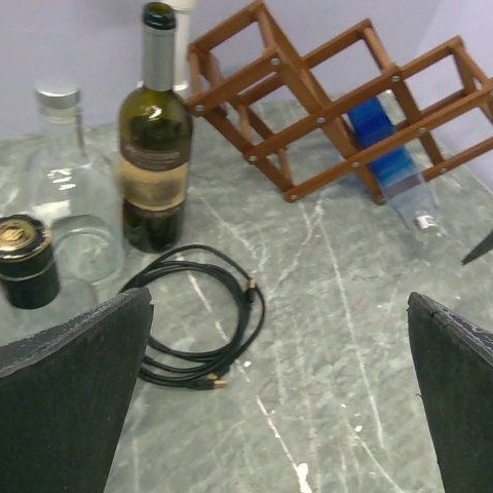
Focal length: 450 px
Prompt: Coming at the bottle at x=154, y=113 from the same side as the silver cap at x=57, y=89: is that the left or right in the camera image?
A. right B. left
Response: B

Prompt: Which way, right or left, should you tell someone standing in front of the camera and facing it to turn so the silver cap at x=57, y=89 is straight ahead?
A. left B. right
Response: B

